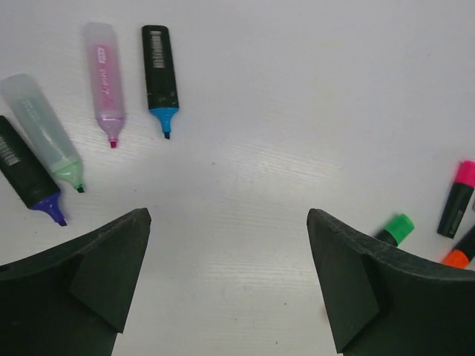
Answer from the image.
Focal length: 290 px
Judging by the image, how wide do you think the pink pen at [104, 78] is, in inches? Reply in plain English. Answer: The width of the pink pen at [104, 78] is 1.0 inches.
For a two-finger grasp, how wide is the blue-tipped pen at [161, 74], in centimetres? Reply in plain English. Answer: The estimated width of the blue-tipped pen at [161, 74] is 2.5 centimetres.
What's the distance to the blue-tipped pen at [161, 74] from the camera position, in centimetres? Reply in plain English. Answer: In this image, the depth of the blue-tipped pen at [161, 74] is roughly 25.4 centimetres.
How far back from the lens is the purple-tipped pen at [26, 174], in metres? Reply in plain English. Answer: Measured from the camera, the purple-tipped pen at [26, 174] is 0.228 metres away.
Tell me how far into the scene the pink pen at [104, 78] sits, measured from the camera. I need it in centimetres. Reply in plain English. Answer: Measured from the camera, the pink pen at [104, 78] is 24.1 centimetres away.
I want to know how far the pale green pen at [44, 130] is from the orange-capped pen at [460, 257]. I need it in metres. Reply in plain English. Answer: The segment joining the pale green pen at [44, 130] and the orange-capped pen at [460, 257] has a length of 0.494 metres.
